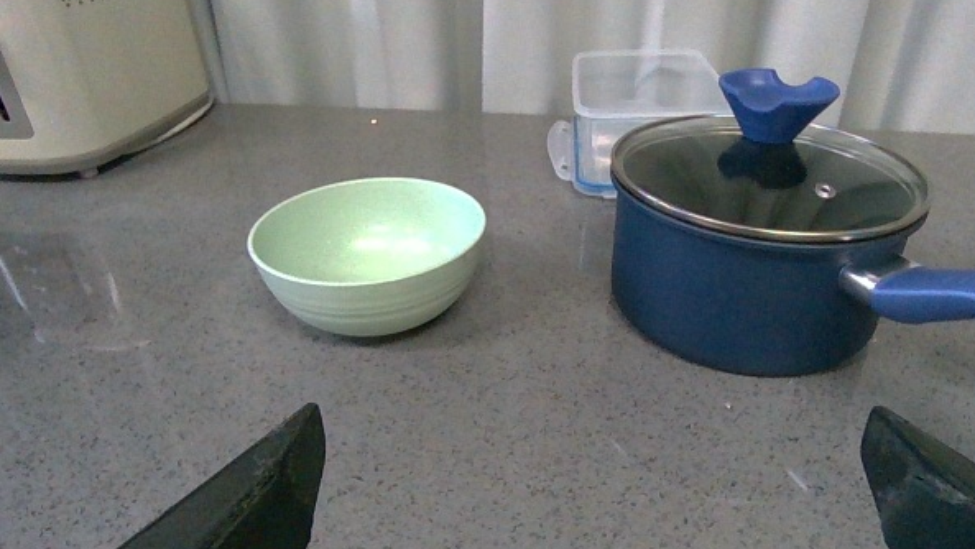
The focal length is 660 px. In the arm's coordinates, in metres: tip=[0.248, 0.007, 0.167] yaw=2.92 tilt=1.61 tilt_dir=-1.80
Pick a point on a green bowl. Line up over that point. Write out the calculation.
Green bowl: at (367, 258)
Spot straight below the gripper: below the picture
Error right in the picture ≈ -0.116 m
Error up in the picture ≈ 0.311 m
Picture right, in the arm's axes = (cos(yaw), sin(yaw)) = (cos(2.92), sin(2.92)) = (-0.976, 0.220)
Picture up, in the arm's axes = (-sin(yaw), cos(yaw)) = (-0.220, -0.976)
Move = error right × picture right + error up × picture up = -0.116 × (-0.976, 0.220) + 0.311 × (-0.220, -0.976) = (0.045, -0.329) m
Target = tip + move = (0.248, 0.007) + (0.045, -0.329) = (0.293, -0.322) m
Distance to move = √(0.045² + (-0.329)²) = 0.332 m
Lined up already (within 0.02 m)? 0.332 ≥ 0.02, so no
